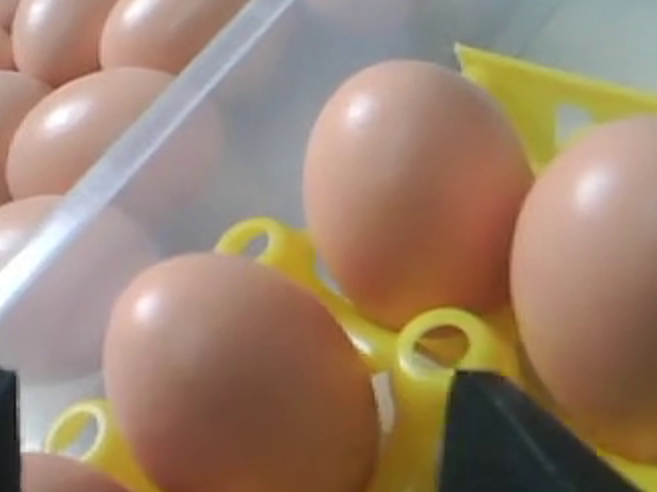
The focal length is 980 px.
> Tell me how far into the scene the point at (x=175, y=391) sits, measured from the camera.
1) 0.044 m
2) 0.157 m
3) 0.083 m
2
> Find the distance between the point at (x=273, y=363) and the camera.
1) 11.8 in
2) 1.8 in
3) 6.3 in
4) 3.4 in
3
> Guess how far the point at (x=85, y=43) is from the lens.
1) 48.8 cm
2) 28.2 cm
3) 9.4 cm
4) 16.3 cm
2
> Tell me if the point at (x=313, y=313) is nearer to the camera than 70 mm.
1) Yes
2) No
2
